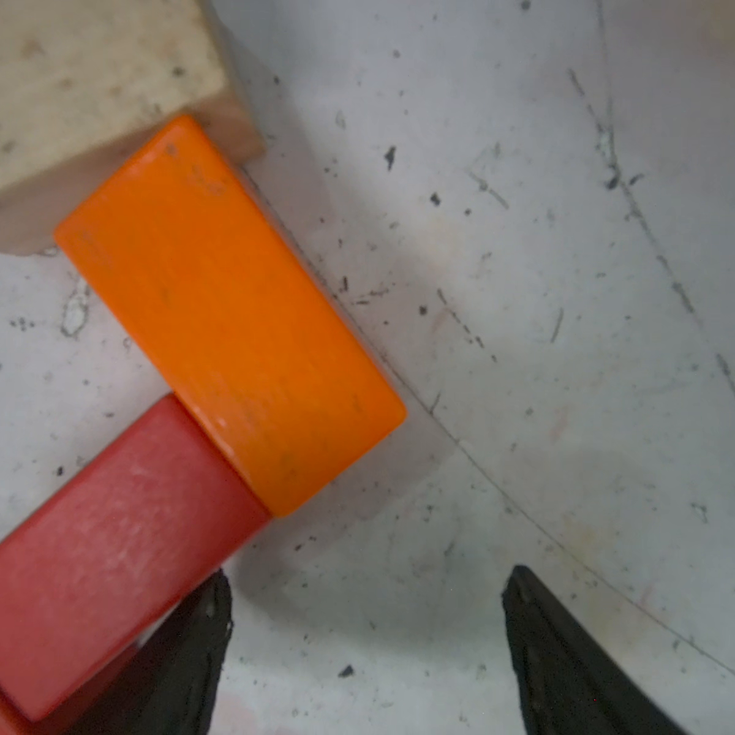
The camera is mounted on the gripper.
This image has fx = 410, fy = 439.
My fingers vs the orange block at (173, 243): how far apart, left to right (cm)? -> Measured left/right from the fingertips, the orange block at (173, 243) sits 3.1 centimetres left.
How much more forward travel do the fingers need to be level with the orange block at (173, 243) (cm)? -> Along the tool axis, the orange block at (173, 243) sits beyond the tool tip by 0.5 centimetres.
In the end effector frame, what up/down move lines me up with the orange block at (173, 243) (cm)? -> The tool-frame vertical offset from the gripper line to the orange block at (173, 243) comes out to 7.4 centimetres up.
